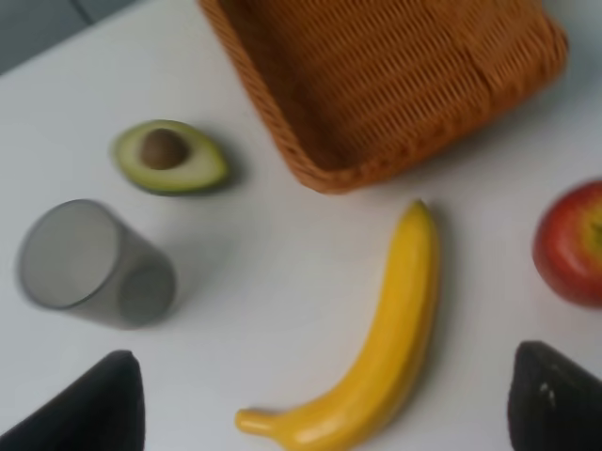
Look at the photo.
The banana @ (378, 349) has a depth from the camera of 370 mm.
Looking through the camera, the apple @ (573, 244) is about 338 mm away.
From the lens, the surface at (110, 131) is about 543 mm away.
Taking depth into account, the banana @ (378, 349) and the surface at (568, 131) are 226 mm apart.
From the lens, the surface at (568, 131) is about 439 mm away.
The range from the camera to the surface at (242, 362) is 417 mm.
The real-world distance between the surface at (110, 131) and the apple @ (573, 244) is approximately 408 mm.
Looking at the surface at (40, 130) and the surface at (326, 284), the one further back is the surface at (40, 130).
